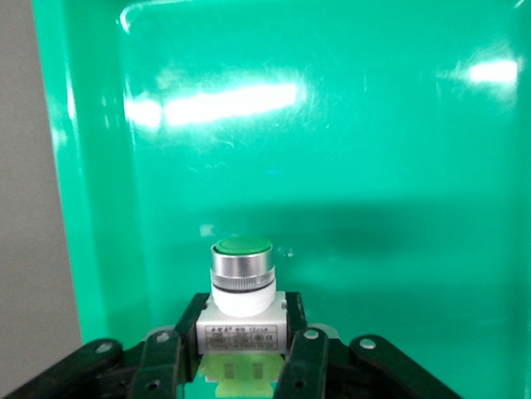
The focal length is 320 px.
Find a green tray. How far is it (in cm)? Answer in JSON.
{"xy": [354, 133], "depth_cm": 17.4}
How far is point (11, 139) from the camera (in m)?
0.185
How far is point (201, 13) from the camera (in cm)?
17.0
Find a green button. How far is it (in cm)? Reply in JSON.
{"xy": [238, 245], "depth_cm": 14.3}
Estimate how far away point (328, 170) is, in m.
0.178
